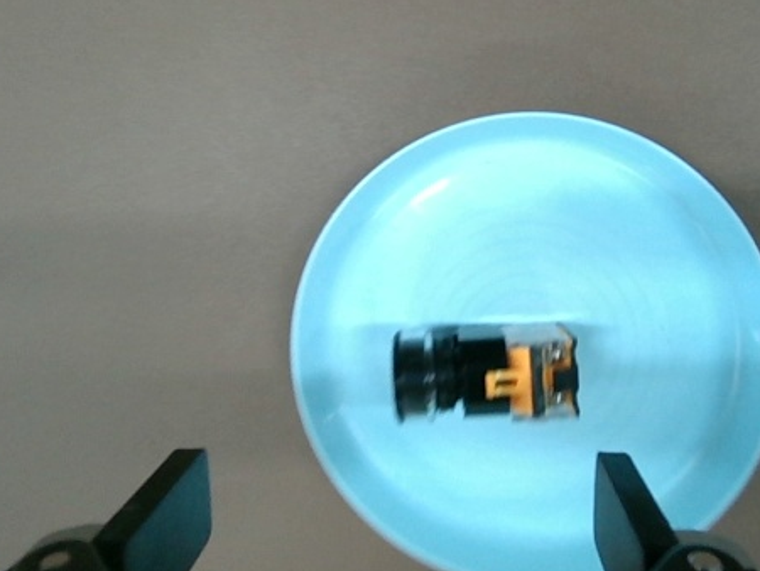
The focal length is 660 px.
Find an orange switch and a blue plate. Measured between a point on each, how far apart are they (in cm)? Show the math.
Orange switch: pixel (483, 374), depth ≈ 22.8 cm
Blue plate: pixel (455, 267), depth ≈ 26.3 cm
Difference across the image ≈ 3.7 cm
Depth difference = 26.3 − 22.8 = 3.5 cm
Total distance = √(difference across the image² + depth difference²) = √(3.7² + 3.5²) = 5.1 cm
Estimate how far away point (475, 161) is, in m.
0.255
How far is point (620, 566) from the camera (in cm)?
12.8
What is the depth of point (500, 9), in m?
0.259
